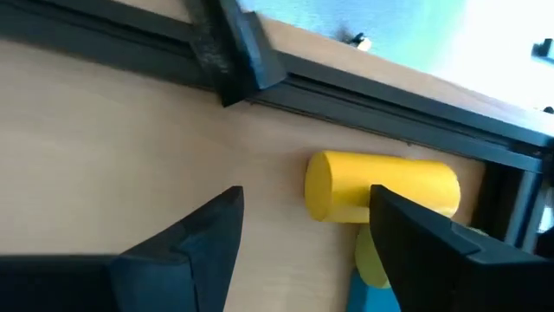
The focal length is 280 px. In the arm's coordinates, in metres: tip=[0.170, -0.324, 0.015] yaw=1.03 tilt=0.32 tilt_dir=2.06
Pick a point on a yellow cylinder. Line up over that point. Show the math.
Yellow cylinder: pixel (372, 172)
Going straight down, the gripper lands at: (289, 189)
Offset right in the picture ≈ 0.027 m
Offset up in the picture ≈ 0.012 m
Picture right, in the arm's axes = (cos(yaw), sin(yaw)) = (cos(1.03), sin(1.03)) = (0.515, 0.857)
Picture up, in the arm's axes = (-sin(yaw), cos(yaw)) = (-0.857, 0.515)
Move = offset right · picture right + offset up · picture up = 0.027 · (0.515, 0.857) + 0.012 · (-0.857, 0.515) = (0.004, 0.029) m
New position = tip + move = (0.170, -0.324) + (0.004, 0.029) = (0.174, -0.295) m
Distance to move = √(0.004² + 0.029²) = 0.029 m
Already lined up (within 0.02 m)? 0.029 ≥ 0.02, so no
